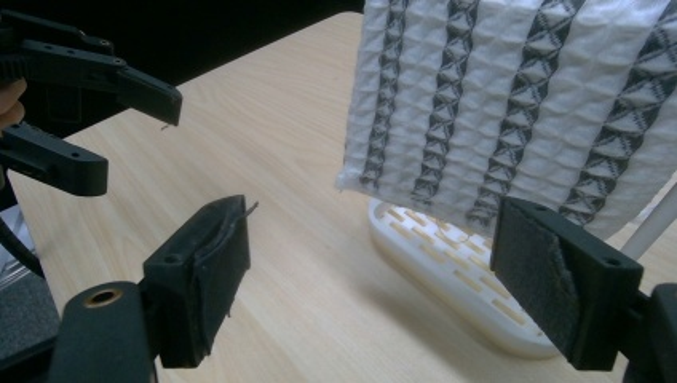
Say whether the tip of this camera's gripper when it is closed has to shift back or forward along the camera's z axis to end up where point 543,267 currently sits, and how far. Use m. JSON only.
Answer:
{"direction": "back", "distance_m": 0.033}

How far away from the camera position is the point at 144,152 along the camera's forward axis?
413 millimetres

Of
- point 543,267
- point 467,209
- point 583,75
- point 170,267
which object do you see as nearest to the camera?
point 170,267

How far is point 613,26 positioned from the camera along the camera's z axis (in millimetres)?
108

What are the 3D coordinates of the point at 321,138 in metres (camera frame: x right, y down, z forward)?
(-0.018, -0.061, 0.397)

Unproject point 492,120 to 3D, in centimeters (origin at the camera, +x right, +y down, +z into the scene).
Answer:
(6.8, -3.1, 15.2)

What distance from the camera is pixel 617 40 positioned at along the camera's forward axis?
109mm

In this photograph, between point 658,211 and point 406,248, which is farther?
point 406,248

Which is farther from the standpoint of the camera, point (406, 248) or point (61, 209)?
point (61, 209)

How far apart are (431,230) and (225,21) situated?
40.56 inches

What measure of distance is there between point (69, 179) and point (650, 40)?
22.3 cm

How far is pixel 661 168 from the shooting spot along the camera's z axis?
12.2cm

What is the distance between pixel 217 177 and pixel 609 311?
351mm

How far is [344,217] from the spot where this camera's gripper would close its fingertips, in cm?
20.0

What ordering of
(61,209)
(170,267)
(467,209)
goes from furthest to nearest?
1. (61,209)
2. (467,209)
3. (170,267)

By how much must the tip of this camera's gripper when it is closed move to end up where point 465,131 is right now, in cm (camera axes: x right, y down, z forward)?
(5.1, -3.5, 5.2)

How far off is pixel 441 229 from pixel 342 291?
0.092 metres

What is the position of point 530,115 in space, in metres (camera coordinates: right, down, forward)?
(0.078, -0.030, 0.139)

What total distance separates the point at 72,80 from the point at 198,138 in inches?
8.51

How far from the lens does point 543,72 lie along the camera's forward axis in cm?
12.8

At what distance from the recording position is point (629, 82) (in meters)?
0.111

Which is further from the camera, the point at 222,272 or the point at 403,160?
the point at 403,160

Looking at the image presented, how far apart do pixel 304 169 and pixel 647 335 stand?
1.042 ft

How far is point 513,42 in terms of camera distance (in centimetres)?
13.0

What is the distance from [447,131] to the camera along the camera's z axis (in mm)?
170

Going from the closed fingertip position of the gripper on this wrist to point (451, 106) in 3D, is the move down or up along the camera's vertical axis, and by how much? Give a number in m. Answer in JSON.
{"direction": "up", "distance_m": 0.047}

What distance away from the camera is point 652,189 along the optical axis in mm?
129
